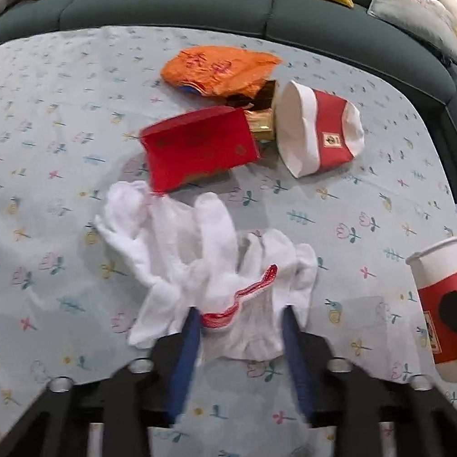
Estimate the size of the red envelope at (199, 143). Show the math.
Actual size ≈ 9.0 cm
Edge pixels: (147, 163), (249, 126)
Size in pixels = √((249 − 147)² + (163 − 126)²) = 109 px
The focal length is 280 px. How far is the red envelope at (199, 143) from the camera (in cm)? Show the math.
Depth = focal length × actual size / size in pixels = 280 × 9.0 / 109 = 23.1 cm
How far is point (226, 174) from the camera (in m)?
0.241
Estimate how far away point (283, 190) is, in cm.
24.2
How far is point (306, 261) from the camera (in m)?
0.200
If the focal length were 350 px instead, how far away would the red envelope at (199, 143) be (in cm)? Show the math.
Depth = focal length × actual size / size in pixels = 350 × 9.0 / 109 = 28.9 cm
